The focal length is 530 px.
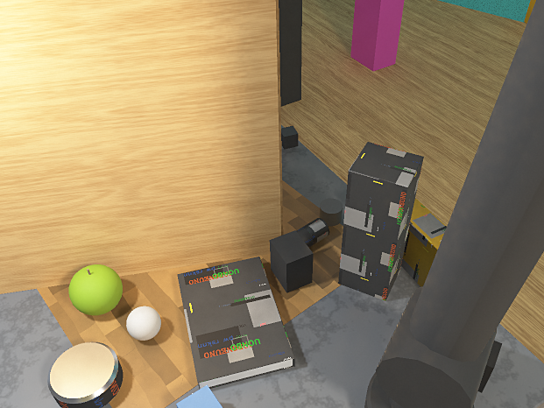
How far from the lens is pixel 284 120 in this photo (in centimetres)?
222.6

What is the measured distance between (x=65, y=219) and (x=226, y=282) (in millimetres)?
235

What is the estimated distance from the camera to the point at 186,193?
72.2 centimetres

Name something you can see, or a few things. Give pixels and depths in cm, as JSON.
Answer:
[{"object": "battery", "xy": [314, 232], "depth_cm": 82.0}, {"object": "can", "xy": [85, 377], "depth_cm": 63.9}, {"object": "ball", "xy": [144, 323], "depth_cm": 68.9}, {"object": "block", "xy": [291, 261], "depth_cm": 73.2}]

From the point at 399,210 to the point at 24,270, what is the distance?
53.0 cm

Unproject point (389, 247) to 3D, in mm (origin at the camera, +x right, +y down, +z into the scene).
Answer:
(151, 56, 685)

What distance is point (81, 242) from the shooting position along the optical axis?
74.7cm

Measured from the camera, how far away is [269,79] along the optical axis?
0.631m

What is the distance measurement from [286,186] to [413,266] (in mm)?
282

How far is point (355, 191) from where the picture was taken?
65.5 cm

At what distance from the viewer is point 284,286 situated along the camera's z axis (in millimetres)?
772

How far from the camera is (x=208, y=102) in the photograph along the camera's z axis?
0.637m

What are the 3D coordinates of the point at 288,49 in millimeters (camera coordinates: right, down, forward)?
(67, -615, 2149)

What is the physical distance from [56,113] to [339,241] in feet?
1.484

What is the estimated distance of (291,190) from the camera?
0.942 m
